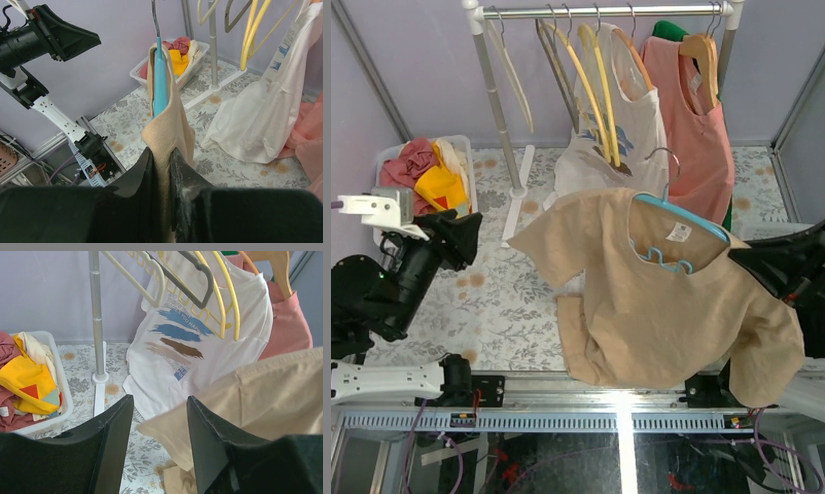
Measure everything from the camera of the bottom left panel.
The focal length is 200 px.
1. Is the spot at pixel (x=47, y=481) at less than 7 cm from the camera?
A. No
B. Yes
B
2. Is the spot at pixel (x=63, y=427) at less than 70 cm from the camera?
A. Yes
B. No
A
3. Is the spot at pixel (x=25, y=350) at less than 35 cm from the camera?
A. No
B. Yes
A
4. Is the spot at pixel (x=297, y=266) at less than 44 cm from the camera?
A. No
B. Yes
A
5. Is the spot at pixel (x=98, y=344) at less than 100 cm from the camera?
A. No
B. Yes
B
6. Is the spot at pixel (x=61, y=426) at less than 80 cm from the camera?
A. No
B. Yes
B
